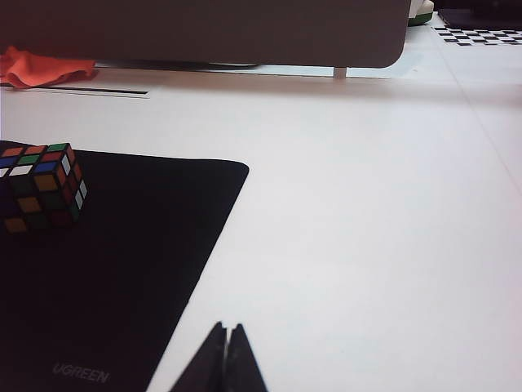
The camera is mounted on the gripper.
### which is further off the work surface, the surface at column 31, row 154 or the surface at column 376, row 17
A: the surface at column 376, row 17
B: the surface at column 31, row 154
A

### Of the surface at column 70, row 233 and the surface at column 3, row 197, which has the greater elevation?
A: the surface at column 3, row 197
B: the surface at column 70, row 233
A

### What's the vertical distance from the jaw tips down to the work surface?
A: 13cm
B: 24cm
A

